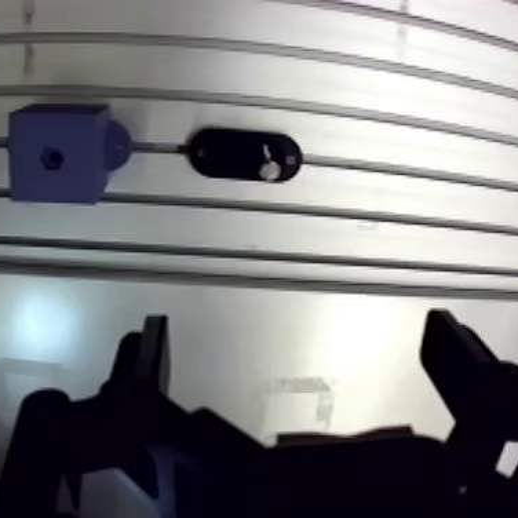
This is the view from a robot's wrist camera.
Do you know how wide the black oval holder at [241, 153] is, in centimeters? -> Around 4.5 cm across.
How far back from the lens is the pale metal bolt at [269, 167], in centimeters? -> About 43.4 cm from the camera.
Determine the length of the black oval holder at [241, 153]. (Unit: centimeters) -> About 10.7 cm, I think.
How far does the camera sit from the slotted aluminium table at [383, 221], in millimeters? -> The depth is 516 mm.
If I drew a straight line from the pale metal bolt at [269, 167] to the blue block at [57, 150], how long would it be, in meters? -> About 0.176 m.
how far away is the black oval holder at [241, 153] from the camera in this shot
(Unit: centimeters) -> The camera is 47.1 cm from the black oval holder at [241, 153].
